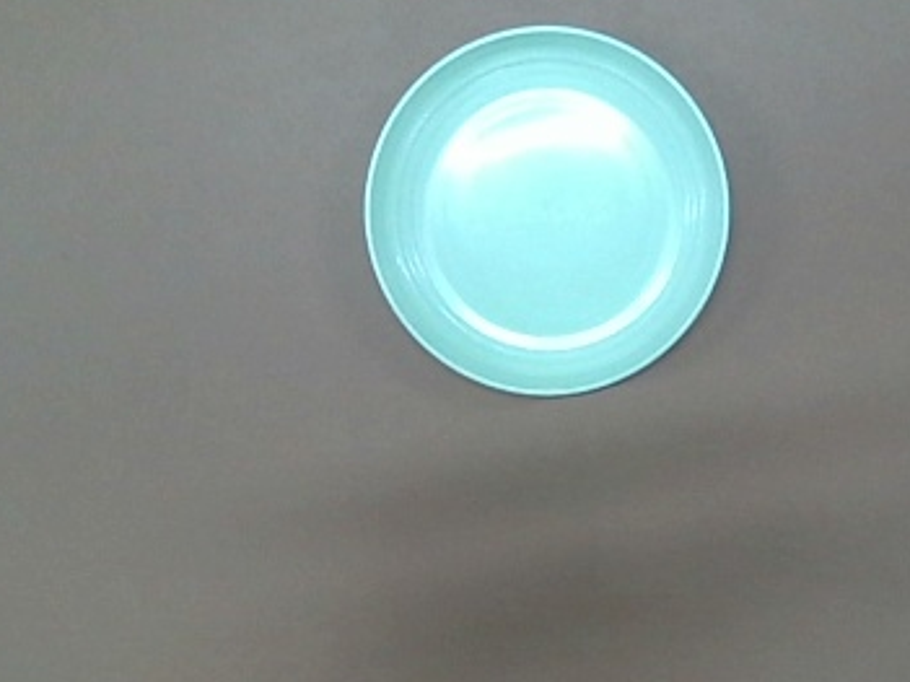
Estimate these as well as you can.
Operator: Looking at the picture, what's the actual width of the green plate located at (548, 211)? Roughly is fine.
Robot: 20 cm
